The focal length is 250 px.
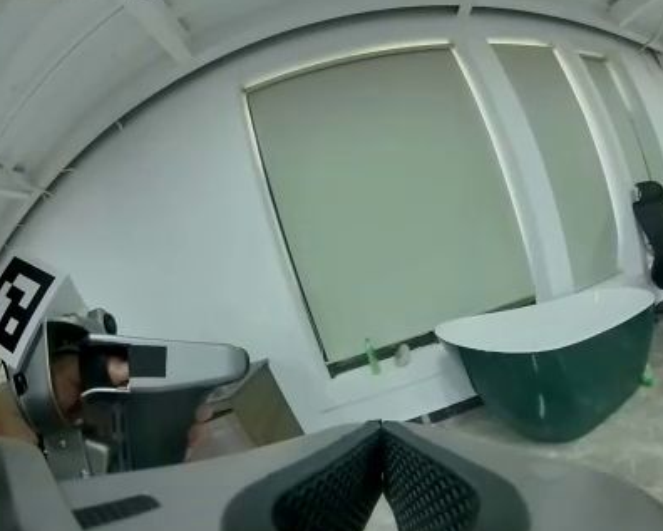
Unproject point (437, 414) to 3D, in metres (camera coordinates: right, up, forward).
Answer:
(0.659, -0.952, 1.343)

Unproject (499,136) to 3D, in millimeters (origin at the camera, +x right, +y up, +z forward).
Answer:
(1124, 956, 1470)

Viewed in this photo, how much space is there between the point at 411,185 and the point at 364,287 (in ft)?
2.445

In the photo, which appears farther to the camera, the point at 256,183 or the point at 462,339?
the point at 256,183

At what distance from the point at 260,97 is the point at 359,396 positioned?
2.167 meters

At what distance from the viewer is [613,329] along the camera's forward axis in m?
0.613

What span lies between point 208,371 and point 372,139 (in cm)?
178.5

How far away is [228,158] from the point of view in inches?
61.93

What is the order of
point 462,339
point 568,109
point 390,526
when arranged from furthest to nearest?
point 568,109 → point 462,339 → point 390,526

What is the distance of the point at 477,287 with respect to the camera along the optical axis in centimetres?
153.5

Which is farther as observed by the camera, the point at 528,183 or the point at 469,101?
the point at 469,101

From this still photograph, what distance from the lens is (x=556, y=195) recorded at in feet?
4.689

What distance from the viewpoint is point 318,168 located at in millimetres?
1682

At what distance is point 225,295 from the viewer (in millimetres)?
1540

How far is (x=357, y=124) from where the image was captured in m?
1.660

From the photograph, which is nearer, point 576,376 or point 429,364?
point 576,376

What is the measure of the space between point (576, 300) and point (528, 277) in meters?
0.400

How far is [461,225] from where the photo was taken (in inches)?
61.41

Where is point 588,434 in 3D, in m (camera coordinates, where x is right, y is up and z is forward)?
(1.211, -0.787, 0.653)

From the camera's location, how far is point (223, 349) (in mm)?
159

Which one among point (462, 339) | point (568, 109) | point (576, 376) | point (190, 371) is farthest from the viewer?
point (568, 109)

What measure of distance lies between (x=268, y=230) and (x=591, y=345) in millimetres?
1689

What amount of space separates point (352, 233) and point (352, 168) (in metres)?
0.437
